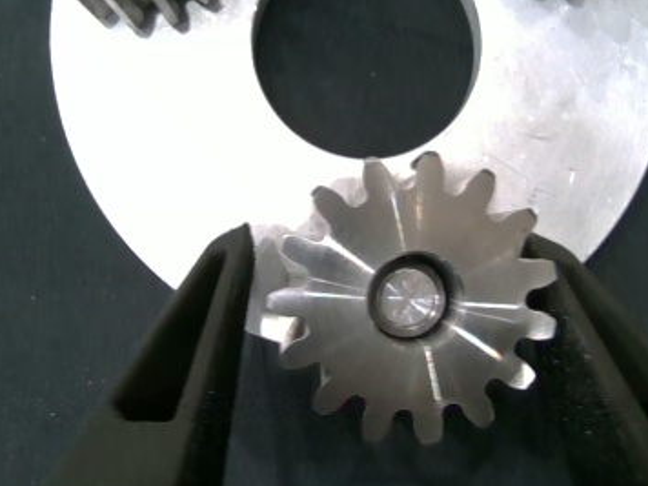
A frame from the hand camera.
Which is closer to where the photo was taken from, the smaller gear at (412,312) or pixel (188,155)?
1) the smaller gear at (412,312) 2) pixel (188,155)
1
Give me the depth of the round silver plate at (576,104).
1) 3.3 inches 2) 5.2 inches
2
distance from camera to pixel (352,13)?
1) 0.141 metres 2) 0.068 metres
1
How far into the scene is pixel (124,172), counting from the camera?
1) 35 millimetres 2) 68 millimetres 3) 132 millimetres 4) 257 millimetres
3
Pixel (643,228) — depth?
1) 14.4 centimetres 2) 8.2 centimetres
1
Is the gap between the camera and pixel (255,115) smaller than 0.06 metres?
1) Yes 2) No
2
